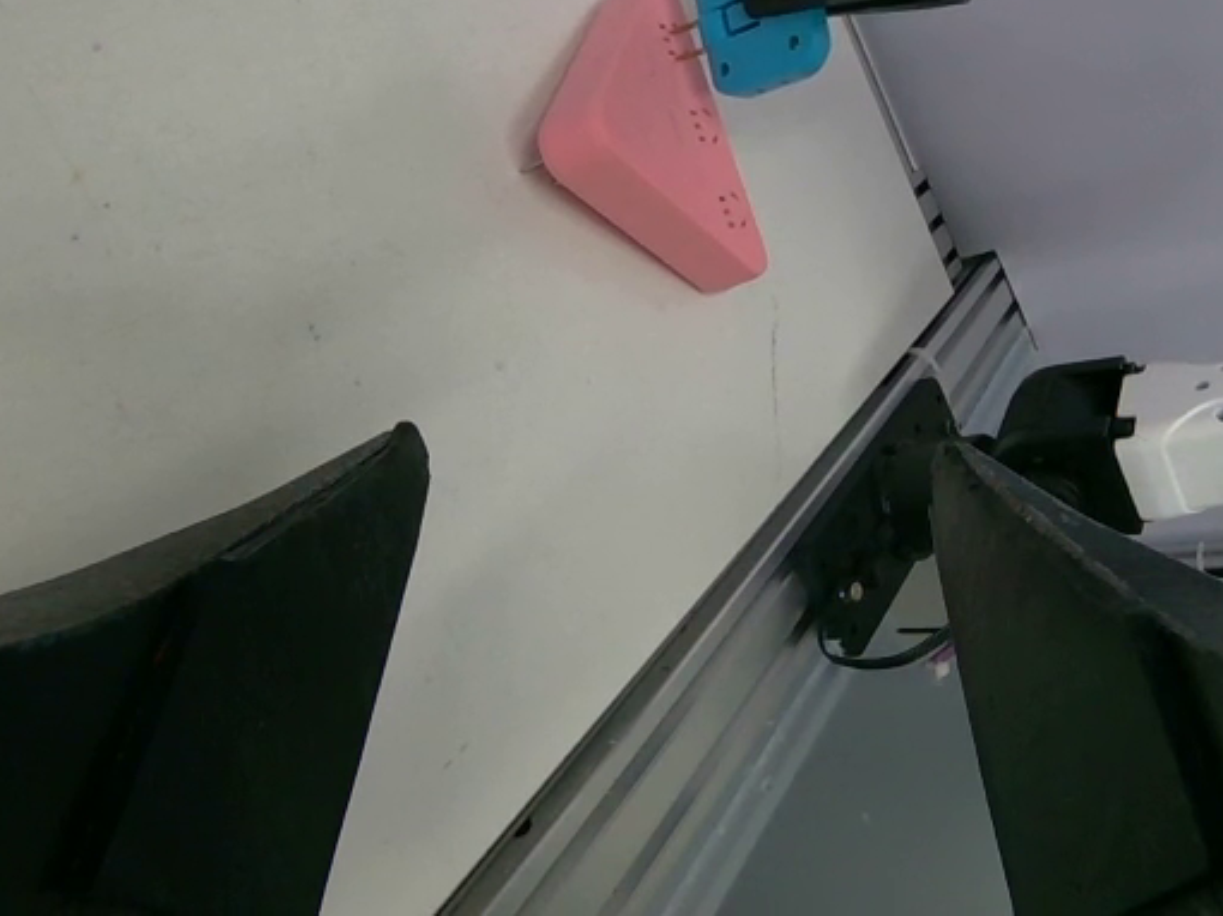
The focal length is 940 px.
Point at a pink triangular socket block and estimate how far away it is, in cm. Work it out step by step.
Pixel: (634, 137)
Opposite edges: (592, 20), (676, 272)
Span in the image = sqrt((676 - 592)^2 + (272 - 20)^2) = 266 px
Actual span: about 11.9 cm
Depth = focal length * actual span / span in the image = 940 * 11.9 / 266 = 42.1 cm
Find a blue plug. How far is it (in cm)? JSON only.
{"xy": [761, 53], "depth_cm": 40.5}
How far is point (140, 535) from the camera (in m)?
0.26
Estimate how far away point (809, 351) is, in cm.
53.0
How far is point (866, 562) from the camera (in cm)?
50.5
